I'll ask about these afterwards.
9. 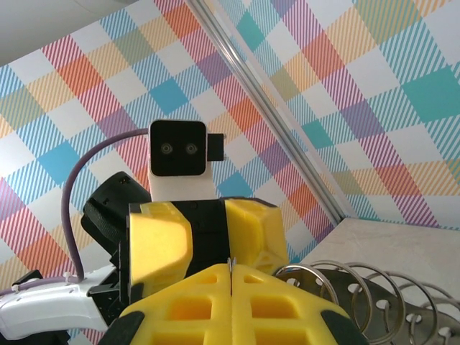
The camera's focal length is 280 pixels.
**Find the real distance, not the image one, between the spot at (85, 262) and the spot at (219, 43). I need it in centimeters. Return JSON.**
{"answer_cm": 75.3}

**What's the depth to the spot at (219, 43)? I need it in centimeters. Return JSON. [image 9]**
{"answer_cm": 89.6}

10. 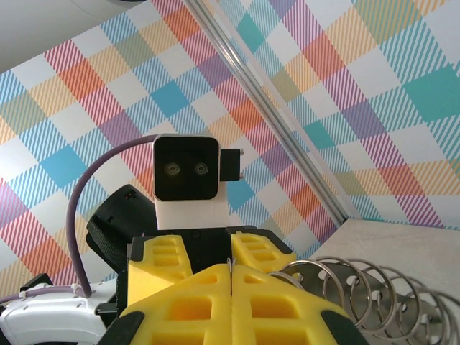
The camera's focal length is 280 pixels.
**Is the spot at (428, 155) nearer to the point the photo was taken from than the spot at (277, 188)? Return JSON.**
{"answer": true}

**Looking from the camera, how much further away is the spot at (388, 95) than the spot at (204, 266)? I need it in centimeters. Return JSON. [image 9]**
{"answer_cm": 37.8}

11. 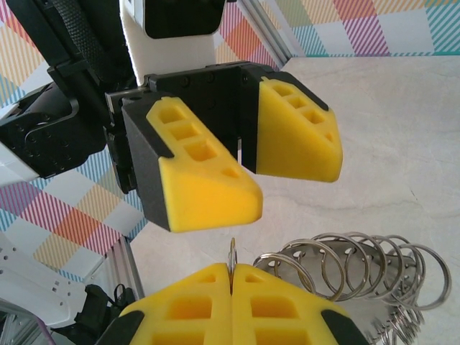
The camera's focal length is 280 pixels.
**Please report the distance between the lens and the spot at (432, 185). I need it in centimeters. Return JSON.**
{"answer_cm": 36.7}

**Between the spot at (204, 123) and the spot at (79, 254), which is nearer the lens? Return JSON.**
{"answer": "spot at (204, 123)"}

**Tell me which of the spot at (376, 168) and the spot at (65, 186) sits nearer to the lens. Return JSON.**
{"answer": "spot at (376, 168)"}

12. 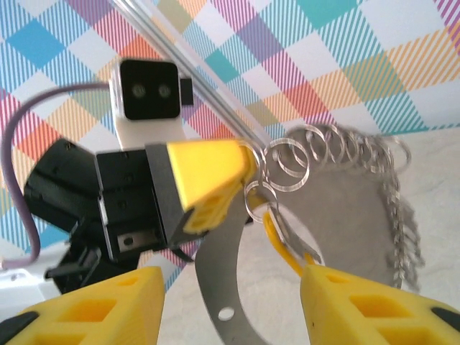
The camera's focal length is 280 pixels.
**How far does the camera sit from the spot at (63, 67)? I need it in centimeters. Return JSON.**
{"answer_cm": 70.7}

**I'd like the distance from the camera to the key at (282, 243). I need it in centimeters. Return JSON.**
{"answer_cm": 11.8}

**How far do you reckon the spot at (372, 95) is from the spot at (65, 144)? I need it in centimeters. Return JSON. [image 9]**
{"answer_cm": 76.9}

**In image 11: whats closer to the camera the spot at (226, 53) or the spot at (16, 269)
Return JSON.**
{"answer": "spot at (16, 269)"}

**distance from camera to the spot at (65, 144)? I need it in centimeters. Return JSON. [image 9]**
{"answer_cm": 75.8}

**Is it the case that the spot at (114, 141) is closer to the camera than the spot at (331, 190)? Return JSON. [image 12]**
{"answer": false}

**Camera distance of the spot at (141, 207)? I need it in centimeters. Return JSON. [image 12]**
{"answer_cm": 17.7}

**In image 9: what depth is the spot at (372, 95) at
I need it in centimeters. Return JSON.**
{"answer_cm": 60.2}

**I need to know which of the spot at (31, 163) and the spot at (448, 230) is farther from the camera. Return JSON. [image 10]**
{"answer": "spot at (31, 163)"}

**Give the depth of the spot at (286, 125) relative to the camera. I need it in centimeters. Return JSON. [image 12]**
{"answer_cm": 79.3}

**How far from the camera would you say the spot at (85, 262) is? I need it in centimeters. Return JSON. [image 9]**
{"answer_cm": 74.0}

